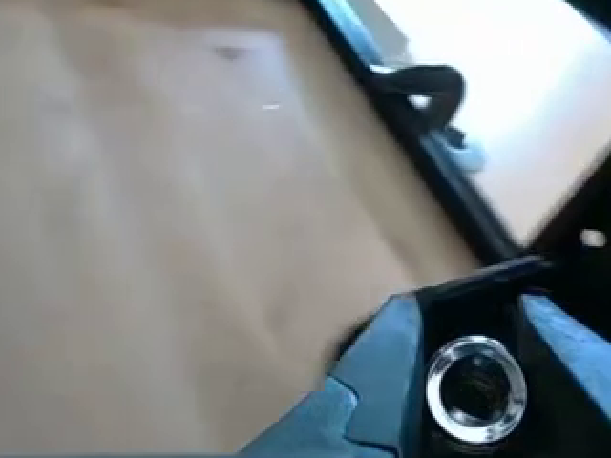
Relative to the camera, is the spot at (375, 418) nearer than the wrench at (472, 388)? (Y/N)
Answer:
Y
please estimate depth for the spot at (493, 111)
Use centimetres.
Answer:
50.9 cm.
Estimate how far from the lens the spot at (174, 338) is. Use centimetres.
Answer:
26.1 cm or so.
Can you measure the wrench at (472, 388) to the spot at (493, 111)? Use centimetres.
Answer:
Around 45.7 cm, point to point.
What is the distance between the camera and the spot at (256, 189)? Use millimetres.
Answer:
335 mm or so.
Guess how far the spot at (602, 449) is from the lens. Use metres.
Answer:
That's 0.059 m.
